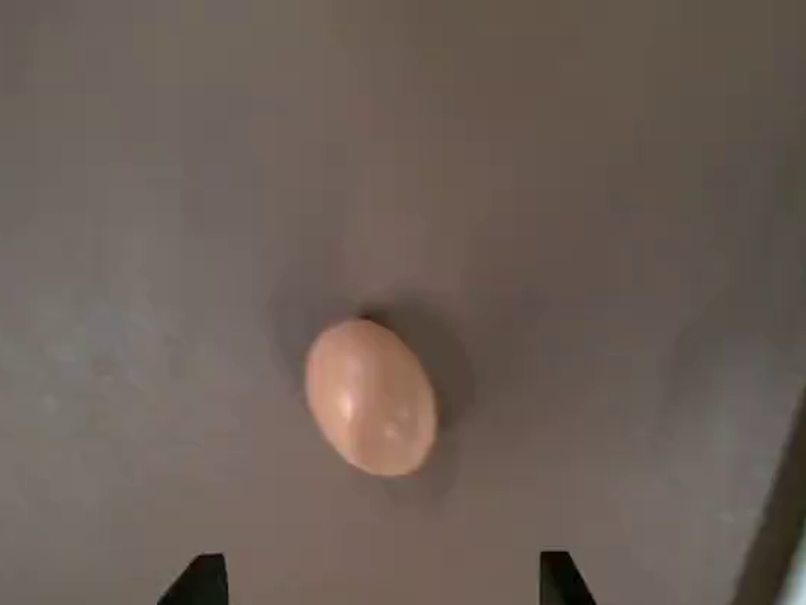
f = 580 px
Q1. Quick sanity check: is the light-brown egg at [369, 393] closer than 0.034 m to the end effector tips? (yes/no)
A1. no

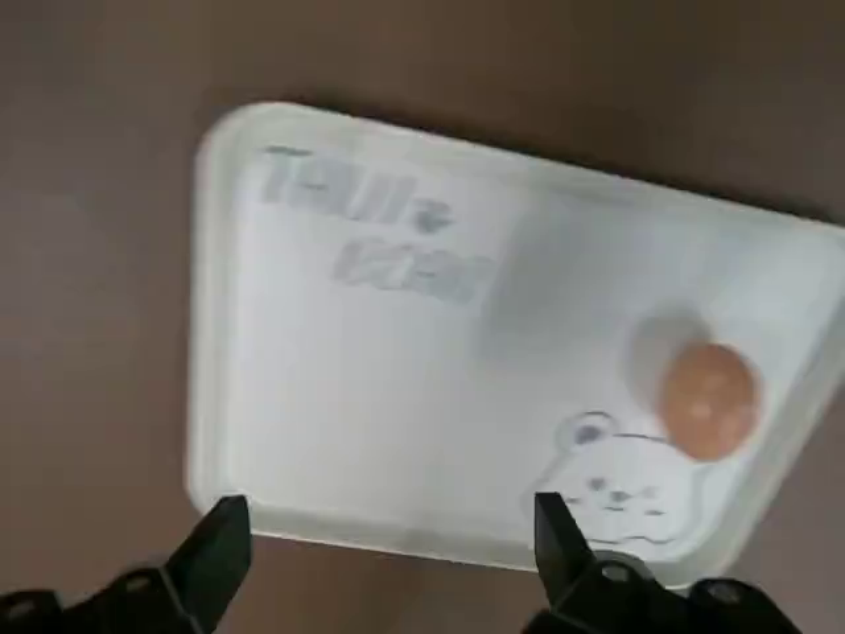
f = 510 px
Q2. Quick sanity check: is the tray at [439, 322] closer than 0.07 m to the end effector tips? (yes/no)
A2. no

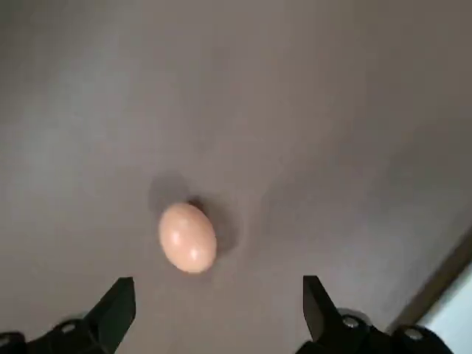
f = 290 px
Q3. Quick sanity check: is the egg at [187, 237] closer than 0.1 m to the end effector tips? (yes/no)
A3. yes

